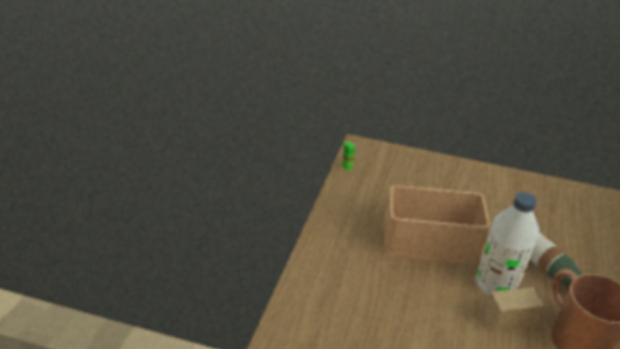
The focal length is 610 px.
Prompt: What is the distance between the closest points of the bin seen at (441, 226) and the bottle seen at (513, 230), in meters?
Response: 0.013

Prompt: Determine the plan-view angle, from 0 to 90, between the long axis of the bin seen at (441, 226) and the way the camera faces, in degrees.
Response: 88

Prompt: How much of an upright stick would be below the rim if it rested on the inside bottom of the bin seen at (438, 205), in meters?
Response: 0.075

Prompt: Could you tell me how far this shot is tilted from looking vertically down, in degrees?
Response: 53

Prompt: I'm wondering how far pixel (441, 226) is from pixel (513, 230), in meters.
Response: 0.118

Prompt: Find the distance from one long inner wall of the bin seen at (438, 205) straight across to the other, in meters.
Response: 0.080

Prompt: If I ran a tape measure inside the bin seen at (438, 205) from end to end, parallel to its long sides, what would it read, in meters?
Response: 0.146

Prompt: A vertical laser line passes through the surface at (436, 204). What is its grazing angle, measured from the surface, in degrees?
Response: 0

